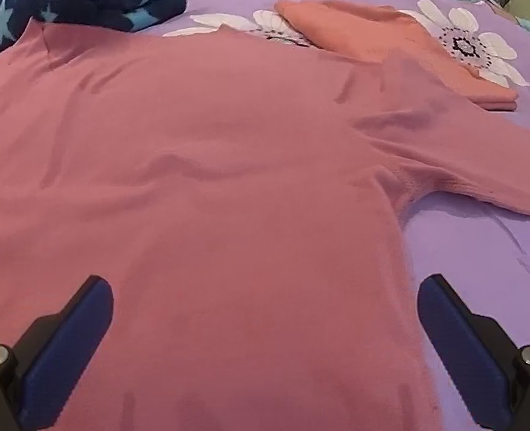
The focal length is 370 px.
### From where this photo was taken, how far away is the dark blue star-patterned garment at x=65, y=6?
approximately 0.263 metres

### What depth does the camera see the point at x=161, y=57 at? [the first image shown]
approximately 0.281 metres

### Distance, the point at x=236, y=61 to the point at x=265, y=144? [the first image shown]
approximately 0.104 metres

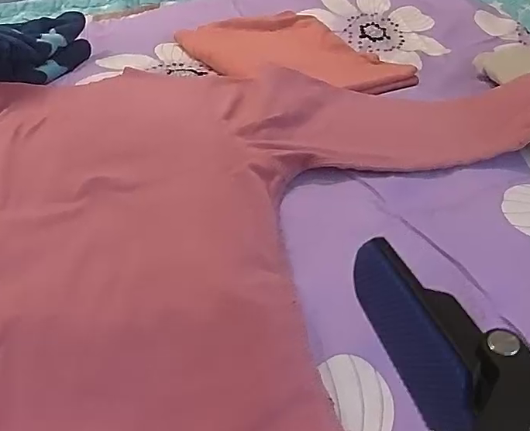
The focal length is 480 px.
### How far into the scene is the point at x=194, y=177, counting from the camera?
approximately 0.358 metres

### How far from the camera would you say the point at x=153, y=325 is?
approximately 0.264 metres

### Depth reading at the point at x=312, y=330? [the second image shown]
approximately 0.270 metres

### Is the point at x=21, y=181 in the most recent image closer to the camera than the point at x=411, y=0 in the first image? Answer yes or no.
yes

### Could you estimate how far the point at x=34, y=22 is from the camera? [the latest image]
approximately 0.537 metres

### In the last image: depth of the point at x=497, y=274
approximately 0.282 metres

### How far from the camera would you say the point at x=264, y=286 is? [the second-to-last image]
approximately 0.165 metres

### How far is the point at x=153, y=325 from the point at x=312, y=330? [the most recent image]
approximately 0.090 metres

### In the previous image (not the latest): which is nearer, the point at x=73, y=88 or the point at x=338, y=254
the point at x=338, y=254

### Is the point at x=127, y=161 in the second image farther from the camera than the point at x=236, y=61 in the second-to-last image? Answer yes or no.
yes

